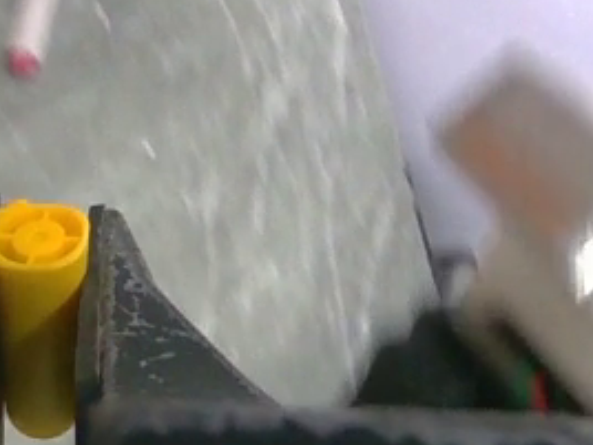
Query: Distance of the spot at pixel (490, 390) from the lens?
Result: 20.5 cm
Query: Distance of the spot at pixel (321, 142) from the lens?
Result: 60.3 cm
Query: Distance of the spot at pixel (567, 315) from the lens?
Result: 19.8 cm
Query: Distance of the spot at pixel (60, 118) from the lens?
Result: 40.7 cm
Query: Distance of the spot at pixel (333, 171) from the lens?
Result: 61.4 cm
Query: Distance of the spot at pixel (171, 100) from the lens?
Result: 47.6 cm
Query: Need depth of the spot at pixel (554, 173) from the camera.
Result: 16.8 cm
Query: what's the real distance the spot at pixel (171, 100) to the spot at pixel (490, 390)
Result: 30.4 cm
